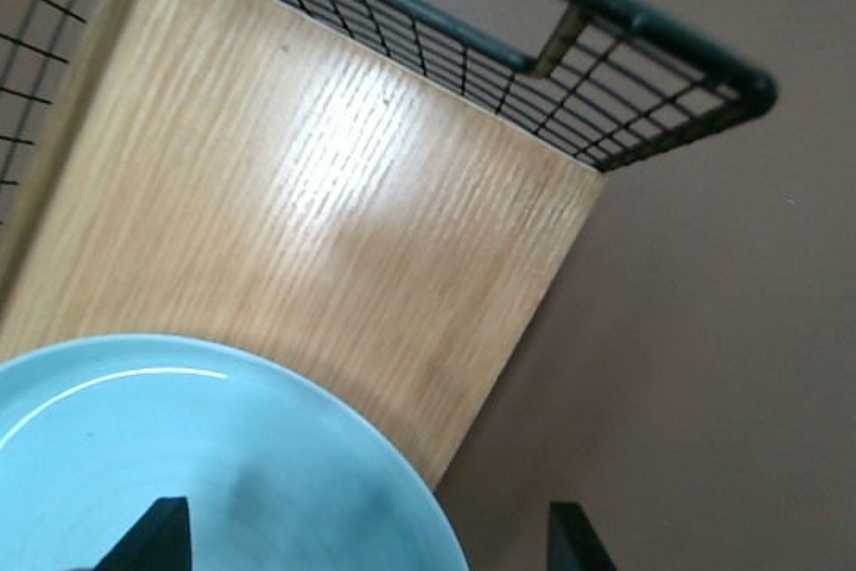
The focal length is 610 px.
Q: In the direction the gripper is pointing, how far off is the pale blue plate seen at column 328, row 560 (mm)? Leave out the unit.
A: 21
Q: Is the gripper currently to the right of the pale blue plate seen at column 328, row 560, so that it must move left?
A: Yes
